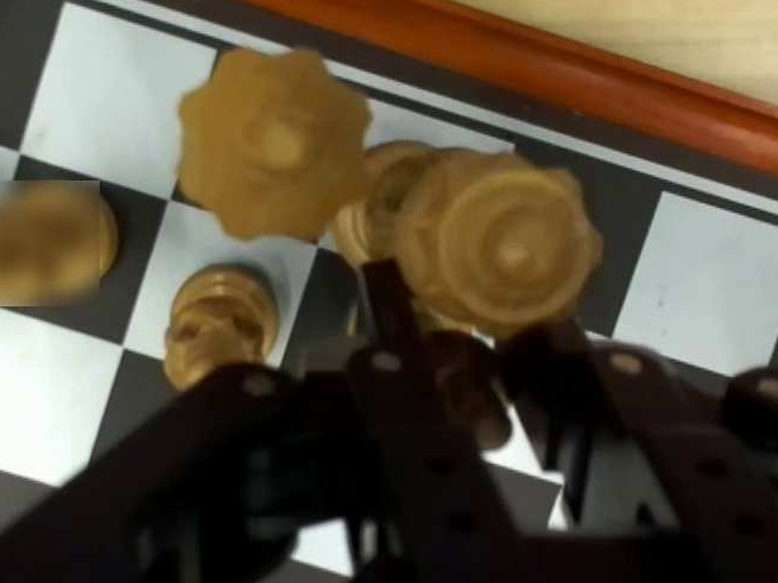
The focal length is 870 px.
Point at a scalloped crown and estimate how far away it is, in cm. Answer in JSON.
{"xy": [276, 141], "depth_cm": 9.6}
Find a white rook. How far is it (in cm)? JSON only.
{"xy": [498, 244], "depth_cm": 12.6}
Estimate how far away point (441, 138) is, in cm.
22.0
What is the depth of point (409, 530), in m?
0.09
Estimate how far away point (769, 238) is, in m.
0.22
